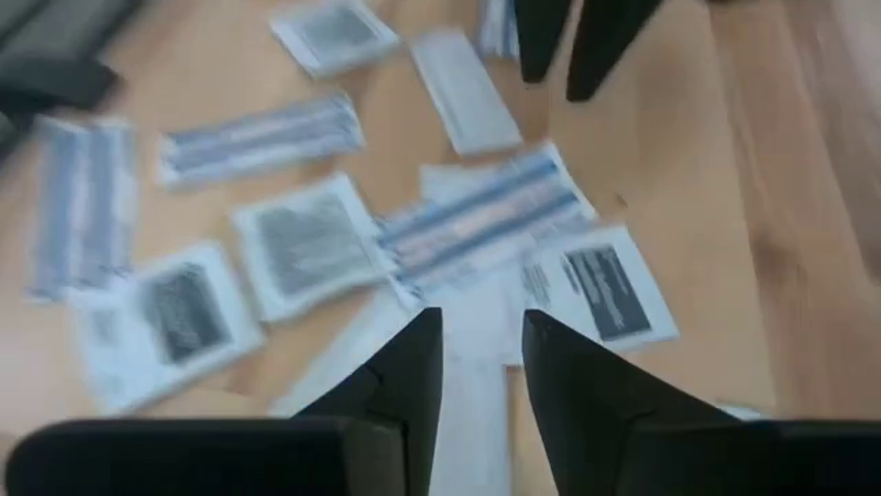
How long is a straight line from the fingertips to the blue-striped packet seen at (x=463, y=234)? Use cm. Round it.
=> I estimate 8 cm.
